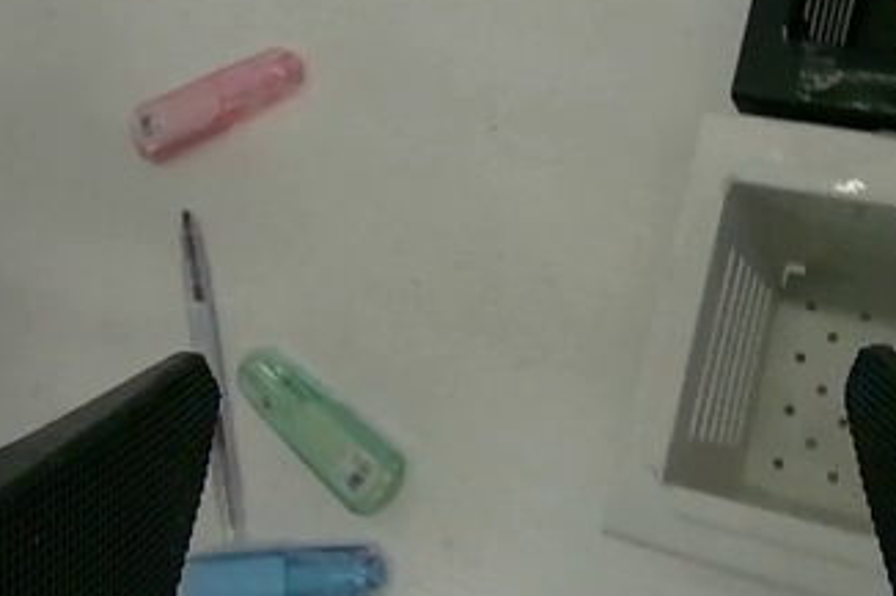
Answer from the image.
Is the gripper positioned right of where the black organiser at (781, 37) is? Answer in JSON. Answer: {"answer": false}
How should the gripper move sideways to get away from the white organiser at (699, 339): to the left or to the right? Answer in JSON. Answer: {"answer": "left"}
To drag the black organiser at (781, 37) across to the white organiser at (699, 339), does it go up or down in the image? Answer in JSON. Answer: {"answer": "down"}
